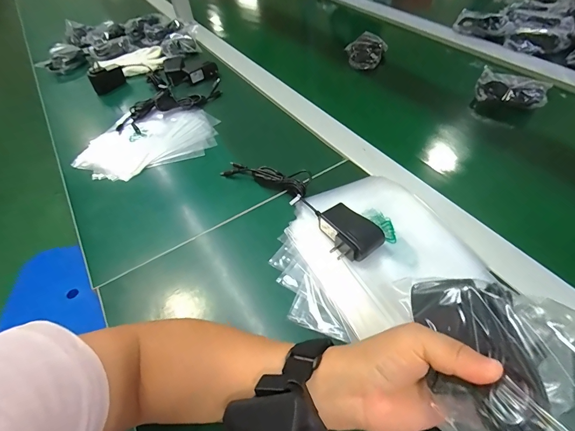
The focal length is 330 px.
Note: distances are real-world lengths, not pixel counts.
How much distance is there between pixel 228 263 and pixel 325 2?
1.081 meters

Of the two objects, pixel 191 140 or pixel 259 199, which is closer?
pixel 259 199

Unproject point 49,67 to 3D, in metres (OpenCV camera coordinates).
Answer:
(-0.568, -0.353, 0.798)

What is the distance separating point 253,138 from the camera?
81.9cm

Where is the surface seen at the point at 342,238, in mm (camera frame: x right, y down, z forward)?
(63, 27, 383)

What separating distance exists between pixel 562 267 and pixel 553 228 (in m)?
0.082

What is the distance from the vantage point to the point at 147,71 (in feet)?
2.522

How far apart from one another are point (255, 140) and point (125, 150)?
0.323 meters

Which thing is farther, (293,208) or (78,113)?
(78,113)

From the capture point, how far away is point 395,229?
412mm

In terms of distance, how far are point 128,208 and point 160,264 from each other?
124 mm

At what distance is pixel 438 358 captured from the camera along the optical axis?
21.3 cm

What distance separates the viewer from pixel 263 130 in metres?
0.812

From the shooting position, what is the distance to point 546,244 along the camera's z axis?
69.7 cm

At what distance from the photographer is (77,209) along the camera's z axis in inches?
19.18

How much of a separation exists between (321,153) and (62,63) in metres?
0.663

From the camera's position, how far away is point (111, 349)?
10.71 inches

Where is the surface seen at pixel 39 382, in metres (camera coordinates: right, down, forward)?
(-0.144, 0.097, 0.194)

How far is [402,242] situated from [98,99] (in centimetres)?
69.2

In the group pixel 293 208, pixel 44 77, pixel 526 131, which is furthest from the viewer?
pixel 44 77

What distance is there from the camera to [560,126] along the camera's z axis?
0.647m

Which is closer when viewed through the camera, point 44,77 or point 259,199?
point 259,199

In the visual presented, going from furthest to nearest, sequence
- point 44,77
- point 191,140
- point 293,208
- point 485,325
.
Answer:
point 44,77 → point 191,140 → point 293,208 → point 485,325
